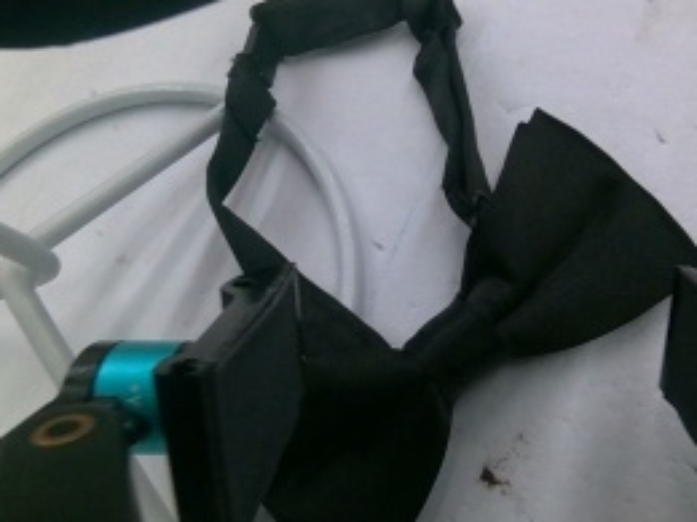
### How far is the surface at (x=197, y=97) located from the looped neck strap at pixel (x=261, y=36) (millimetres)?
28 mm.

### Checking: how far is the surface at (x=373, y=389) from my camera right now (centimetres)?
10.9 cm.

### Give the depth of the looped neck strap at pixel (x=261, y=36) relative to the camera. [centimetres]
16.3 cm.

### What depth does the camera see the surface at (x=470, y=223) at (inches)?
4.7 in.

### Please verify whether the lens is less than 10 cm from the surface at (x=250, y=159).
Nope.

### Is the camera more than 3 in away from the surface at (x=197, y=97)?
Yep.

